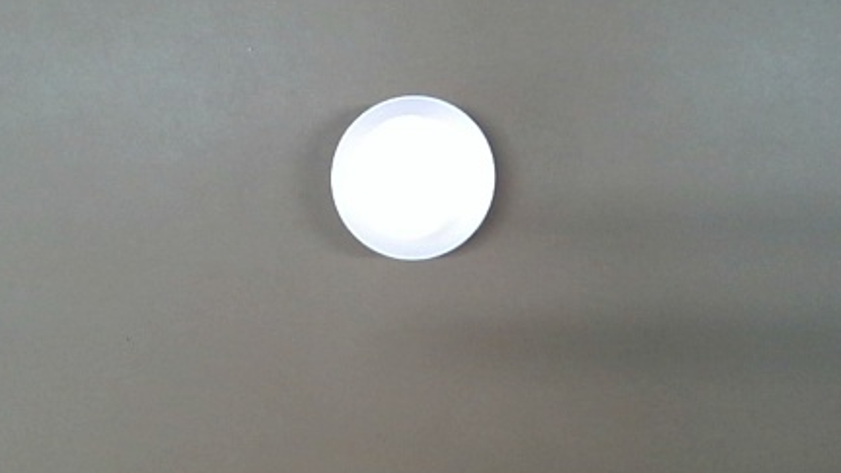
1. Give me the width of the pale bowl, please. In m, please. Number only.
0.126
2. What's the z-distance of the pale bowl from the camera (m)? Number only.
0.587
